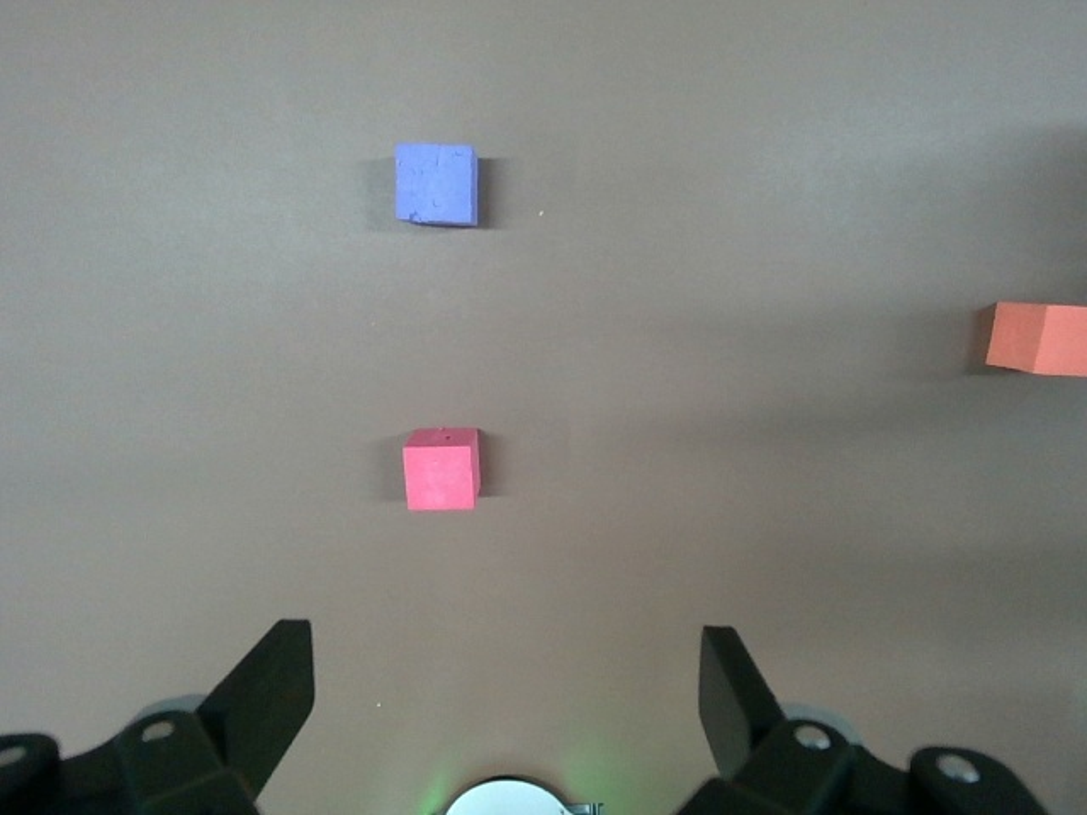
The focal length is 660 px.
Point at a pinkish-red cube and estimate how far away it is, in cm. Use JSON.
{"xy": [442, 471], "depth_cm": 58.1}
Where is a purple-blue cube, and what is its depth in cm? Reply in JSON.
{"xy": [437, 184], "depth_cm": 52.5}
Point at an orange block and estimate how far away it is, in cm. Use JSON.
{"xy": [1038, 337], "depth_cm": 56.0}
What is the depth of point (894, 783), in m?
0.102
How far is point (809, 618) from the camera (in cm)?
68.2
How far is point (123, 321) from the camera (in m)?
0.601
